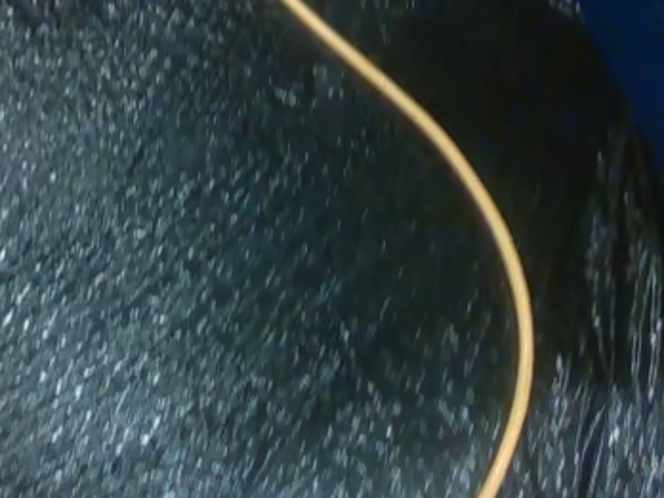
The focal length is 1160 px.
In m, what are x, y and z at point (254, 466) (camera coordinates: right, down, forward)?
(-0.033, 0.093, 0.496)

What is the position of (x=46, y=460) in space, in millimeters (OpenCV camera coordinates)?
(-120, 90, 484)

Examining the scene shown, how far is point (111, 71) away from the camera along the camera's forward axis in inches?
22.21

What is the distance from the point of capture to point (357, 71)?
584 mm

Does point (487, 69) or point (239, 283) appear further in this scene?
point (487, 69)

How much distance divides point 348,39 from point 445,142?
7.4 cm

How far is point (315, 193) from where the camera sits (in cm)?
55.4

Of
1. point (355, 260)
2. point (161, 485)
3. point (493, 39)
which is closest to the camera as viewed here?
point (161, 485)

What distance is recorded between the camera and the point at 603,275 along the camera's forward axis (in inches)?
22.02

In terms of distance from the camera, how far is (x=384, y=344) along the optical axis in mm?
529

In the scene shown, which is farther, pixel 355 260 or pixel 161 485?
pixel 355 260

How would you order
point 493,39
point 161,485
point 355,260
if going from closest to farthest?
1. point 161,485
2. point 355,260
3. point 493,39

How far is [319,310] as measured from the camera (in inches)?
20.87

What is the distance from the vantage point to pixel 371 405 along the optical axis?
516 millimetres

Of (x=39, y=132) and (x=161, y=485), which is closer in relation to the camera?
(x=161, y=485)

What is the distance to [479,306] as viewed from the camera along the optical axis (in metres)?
0.543

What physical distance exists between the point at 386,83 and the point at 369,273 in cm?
10.2

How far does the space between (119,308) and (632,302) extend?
0.781ft

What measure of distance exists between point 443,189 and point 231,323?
124mm

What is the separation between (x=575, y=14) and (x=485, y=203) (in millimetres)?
125

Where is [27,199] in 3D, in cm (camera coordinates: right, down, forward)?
(-14.1, -2.3, 53.1)

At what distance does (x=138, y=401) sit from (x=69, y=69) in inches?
6.74

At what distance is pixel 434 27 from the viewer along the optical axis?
23.71 inches
